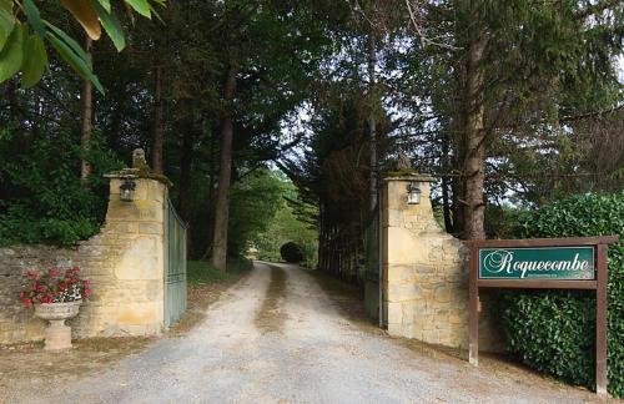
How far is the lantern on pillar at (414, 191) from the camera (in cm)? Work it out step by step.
Endpoints: (413, 181), (414, 204)
True size: about 36.3 cm
Size in the image = sqrt((414 - 413)^2 + (204 - 181)^2) = 23 px
Focal length: about 490 px
Depth = focal length * true size / size in the image = 490 * 36.3 / 23 = 773.3 cm
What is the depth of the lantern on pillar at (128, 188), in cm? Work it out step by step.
Endpoints: (127, 178), (127, 202)
True size: about 34.5 cm
Size in the image = 202 - 178 = 24 px
Depth = focal length * true size / size in the image = 490 * 34.5 / 24 = 704.4 cm
